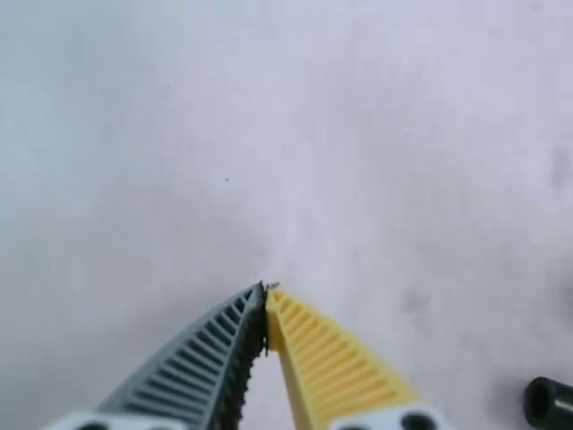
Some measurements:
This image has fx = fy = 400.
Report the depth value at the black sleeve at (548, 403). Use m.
Roughly 0.137 m from the viewpoint.
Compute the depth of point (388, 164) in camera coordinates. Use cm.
About 17.1 cm.
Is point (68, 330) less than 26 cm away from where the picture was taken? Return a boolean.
true
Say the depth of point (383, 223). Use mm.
165 mm from the camera.
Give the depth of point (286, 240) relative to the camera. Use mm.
I'd estimate 162 mm.
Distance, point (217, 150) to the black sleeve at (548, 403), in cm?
Looks like 15.3 cm.
